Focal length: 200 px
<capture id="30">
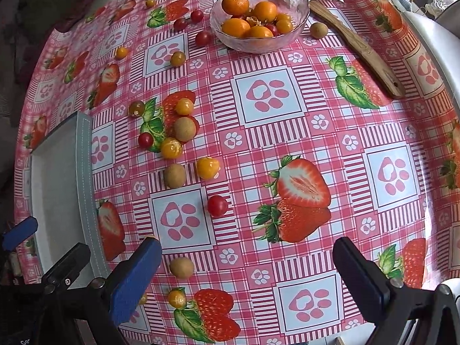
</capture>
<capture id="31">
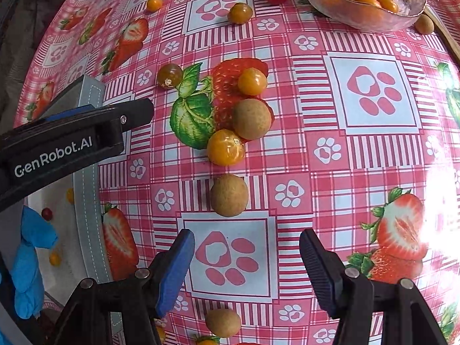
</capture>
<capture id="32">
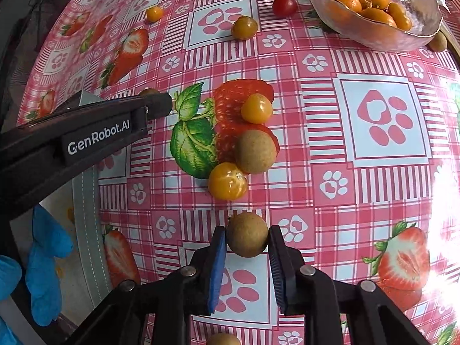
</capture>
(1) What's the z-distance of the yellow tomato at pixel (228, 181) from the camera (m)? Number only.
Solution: 0.122
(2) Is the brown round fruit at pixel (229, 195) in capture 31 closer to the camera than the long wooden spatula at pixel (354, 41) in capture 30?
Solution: Yes.
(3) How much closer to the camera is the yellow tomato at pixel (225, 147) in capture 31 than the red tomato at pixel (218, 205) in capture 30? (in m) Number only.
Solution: 0.072
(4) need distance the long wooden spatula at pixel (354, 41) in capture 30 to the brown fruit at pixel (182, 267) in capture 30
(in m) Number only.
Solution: 0.358
